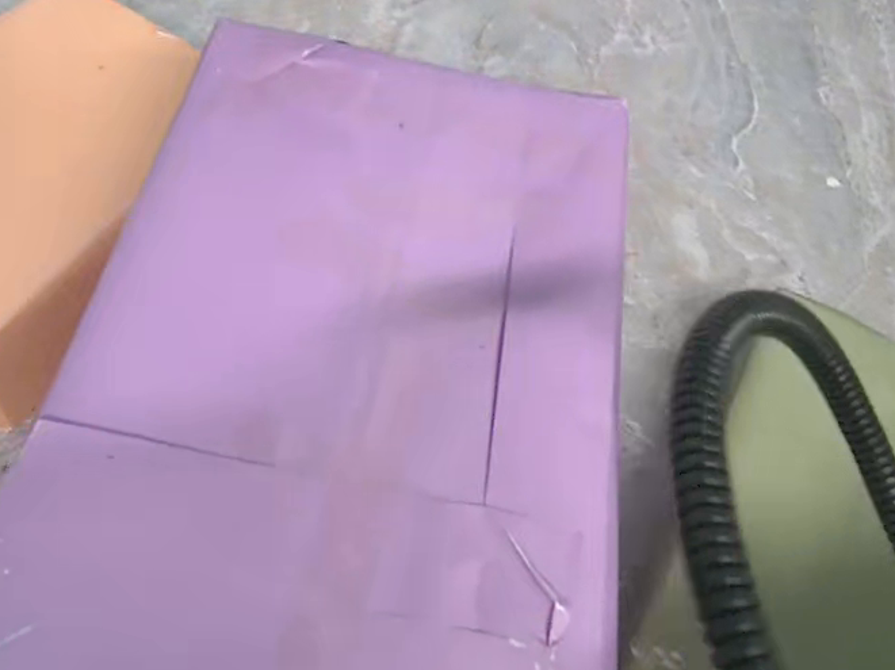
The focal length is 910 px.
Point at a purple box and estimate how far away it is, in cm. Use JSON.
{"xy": [306, 504], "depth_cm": 24.6}
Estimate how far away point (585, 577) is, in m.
0.246
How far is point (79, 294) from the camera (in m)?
0.370
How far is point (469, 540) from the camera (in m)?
0.246
